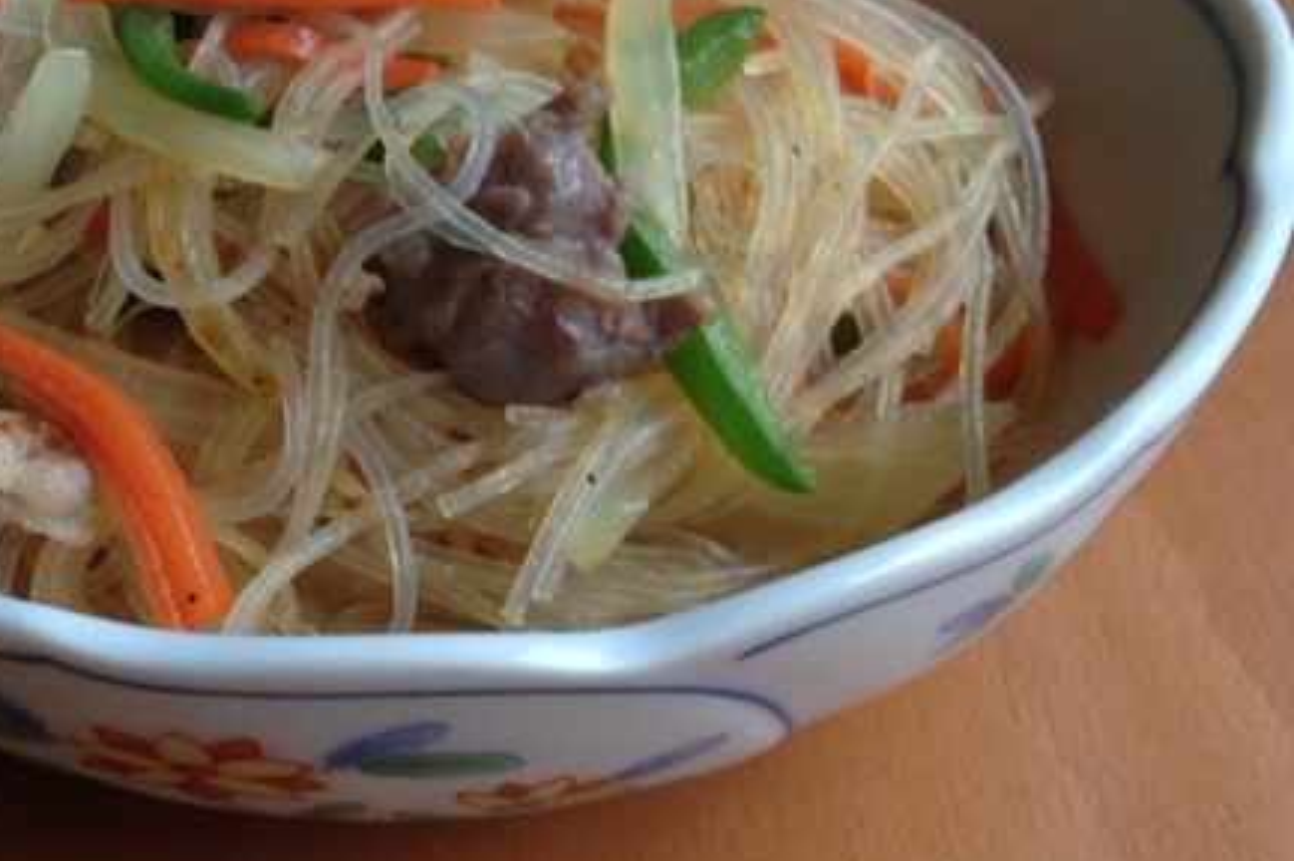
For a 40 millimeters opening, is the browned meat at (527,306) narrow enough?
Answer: Yes
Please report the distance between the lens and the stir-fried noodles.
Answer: Around 247 millimeters.
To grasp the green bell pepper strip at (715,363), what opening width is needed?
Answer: Around 7 millimeters, I'd say.
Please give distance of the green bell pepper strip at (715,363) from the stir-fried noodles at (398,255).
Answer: The distance is about 30 millimeters.
